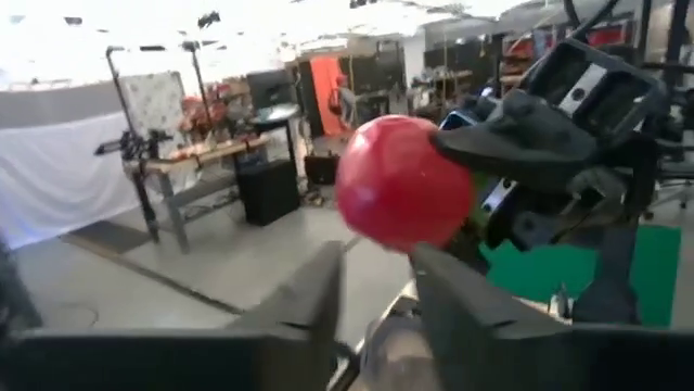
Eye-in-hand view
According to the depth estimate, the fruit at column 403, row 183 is 0.15 meters from the camera.
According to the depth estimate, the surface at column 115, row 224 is 4.40 meters from the camera.
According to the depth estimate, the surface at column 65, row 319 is 2.54 meters from the camera.
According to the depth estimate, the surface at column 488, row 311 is 0.06 meters from the camera.
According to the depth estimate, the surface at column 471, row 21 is 4.75 meters from the camera.
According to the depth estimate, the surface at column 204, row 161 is 3.34 meters from the camera.
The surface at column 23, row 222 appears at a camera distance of 3.91 meters.
